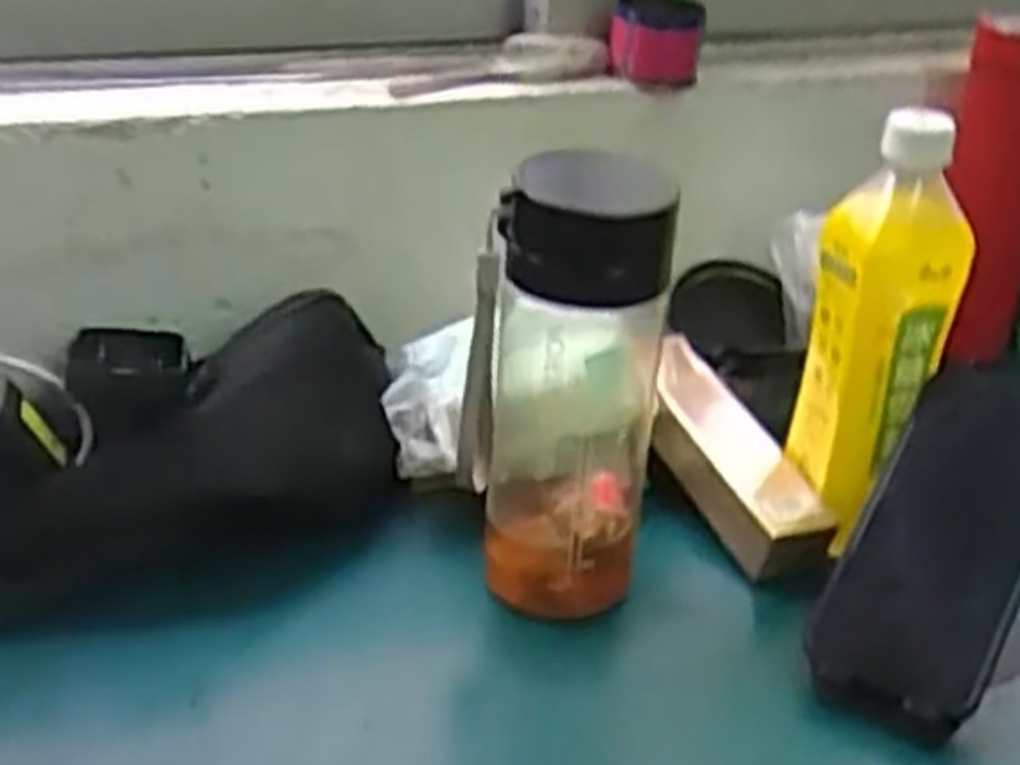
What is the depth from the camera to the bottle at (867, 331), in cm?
60.9
